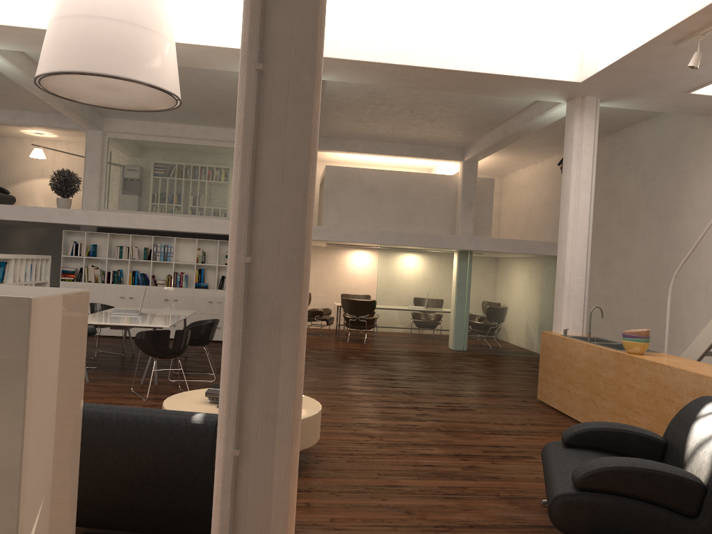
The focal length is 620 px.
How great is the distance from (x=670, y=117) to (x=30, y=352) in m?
12.2

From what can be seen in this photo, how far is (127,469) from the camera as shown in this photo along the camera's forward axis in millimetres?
3627

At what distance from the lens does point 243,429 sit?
10.0ft

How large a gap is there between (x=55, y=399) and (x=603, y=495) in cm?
365

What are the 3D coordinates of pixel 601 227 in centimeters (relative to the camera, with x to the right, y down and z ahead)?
(549, -90, 1382)

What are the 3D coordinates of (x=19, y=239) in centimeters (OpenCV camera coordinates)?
(-1020, -83, 1871)

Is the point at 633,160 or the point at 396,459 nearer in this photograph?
the point at 396,459

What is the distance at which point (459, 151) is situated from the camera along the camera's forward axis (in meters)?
16.2

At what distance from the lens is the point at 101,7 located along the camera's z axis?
565 cm

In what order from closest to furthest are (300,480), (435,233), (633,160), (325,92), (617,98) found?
(300,480) < (617,98) < (325,92) < (633,160) < (435,233)

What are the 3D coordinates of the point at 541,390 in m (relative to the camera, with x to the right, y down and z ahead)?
(3.07, 2.03, 10.17)

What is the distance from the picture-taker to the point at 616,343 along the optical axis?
9089 millimetres

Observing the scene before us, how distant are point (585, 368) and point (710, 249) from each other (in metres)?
3.44

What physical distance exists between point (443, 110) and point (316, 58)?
9912 mm

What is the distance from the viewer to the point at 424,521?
507 cm

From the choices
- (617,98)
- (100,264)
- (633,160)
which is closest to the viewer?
(617,98)

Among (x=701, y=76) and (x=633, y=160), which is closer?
(x=701, y=76)

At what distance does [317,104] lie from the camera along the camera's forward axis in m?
3.11

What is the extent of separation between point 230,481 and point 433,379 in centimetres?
895

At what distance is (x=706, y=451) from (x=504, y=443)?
333cm

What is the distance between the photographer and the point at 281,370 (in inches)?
121

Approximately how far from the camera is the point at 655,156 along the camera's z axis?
11914mm

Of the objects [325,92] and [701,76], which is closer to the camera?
[701,76]
